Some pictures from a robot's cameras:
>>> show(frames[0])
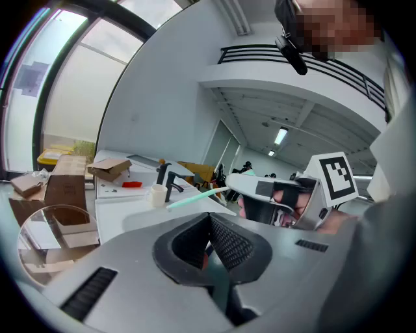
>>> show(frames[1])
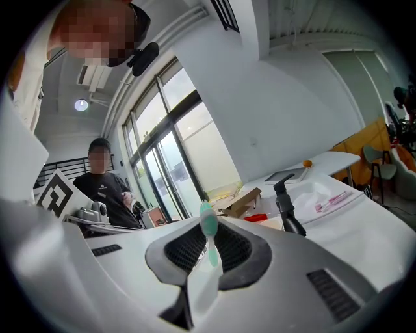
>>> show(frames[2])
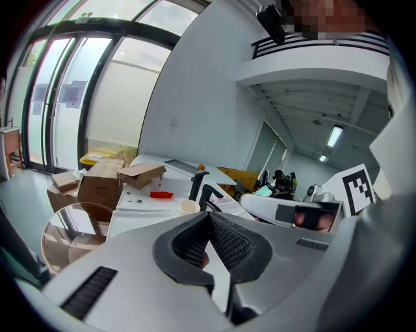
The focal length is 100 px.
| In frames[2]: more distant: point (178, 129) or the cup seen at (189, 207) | point (178, 129) |
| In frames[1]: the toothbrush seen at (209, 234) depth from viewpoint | 0.3 ft |
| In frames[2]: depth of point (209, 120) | 4.9 ft |
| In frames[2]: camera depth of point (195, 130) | 4.8 ft |
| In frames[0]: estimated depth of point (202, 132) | 7.7 ft |
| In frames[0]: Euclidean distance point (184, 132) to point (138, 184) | 5.1 ft |
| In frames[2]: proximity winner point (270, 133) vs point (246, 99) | point (246, 99) |
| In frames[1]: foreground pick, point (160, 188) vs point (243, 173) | point (243, 173) |
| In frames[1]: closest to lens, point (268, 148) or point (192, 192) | point (268, 148) |
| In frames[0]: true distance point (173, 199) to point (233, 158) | 16.2 ft |
